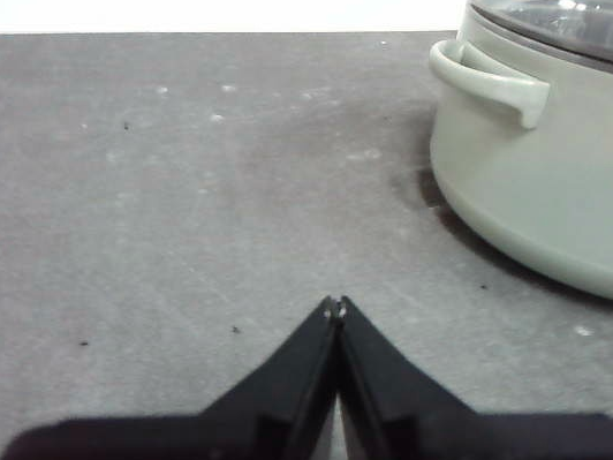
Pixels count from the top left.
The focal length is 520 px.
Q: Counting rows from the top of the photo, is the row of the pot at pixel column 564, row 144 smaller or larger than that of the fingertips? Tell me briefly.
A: The row number is smaller for the pot at pixel column 564, row 144.
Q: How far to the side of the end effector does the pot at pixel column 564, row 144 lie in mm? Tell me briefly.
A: 111mm to the right, approximately.
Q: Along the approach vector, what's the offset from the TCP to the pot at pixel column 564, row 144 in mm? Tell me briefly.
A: 136mm from the fingertips.
